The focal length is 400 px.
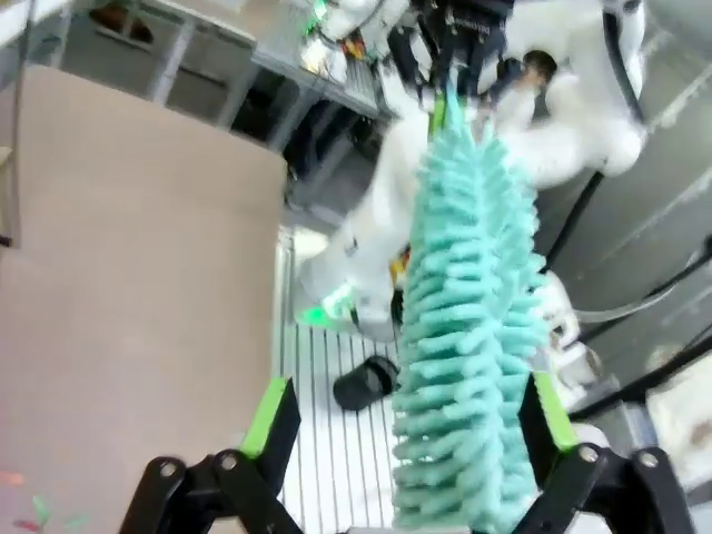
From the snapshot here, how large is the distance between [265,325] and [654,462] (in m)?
0.515

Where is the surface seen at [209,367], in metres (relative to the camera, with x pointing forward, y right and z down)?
(0.465, -0.180, 0.117)

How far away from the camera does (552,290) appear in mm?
1214

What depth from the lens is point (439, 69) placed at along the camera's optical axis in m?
0.295

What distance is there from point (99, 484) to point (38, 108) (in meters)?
0.591

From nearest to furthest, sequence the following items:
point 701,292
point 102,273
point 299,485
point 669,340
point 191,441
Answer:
point 191,441 → point 102,273 → point 299,485 → point 701,292 → point 669,340

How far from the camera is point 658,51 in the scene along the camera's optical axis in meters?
1.847

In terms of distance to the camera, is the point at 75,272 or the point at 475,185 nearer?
the point at 475,185

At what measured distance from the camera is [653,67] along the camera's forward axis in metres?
1.882

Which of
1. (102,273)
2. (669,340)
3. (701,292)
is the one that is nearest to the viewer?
(102,273)

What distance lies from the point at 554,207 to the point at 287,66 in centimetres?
196.2

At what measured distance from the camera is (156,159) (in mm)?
590

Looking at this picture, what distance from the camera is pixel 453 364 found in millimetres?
180

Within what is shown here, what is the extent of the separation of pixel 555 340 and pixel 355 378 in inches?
27.36

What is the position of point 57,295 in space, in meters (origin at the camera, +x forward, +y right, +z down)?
(0.386, -0.355, 0.027)

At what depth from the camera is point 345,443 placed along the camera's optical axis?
0.673 meters

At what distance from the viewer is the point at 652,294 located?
1009mm

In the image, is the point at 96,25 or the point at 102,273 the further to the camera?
the point at 96,25

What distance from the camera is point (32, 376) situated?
1.056 ft

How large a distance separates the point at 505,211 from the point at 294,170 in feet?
6.379

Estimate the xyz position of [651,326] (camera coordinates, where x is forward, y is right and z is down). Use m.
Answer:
(1.830, 1.668, 0.302)

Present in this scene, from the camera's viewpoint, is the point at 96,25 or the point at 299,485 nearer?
the point at 299,485
